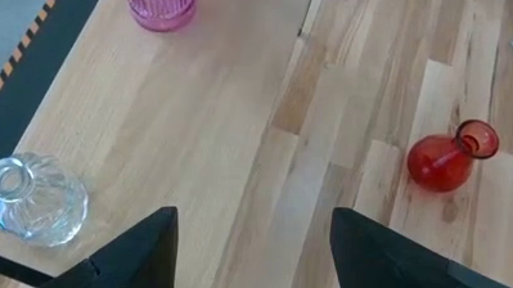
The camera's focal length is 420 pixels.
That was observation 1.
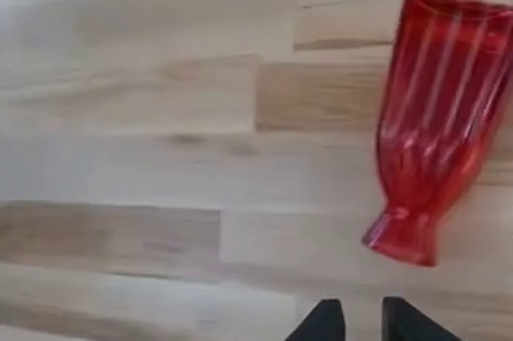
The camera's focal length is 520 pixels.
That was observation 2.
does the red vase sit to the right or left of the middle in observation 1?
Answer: right
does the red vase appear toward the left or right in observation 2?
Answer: right
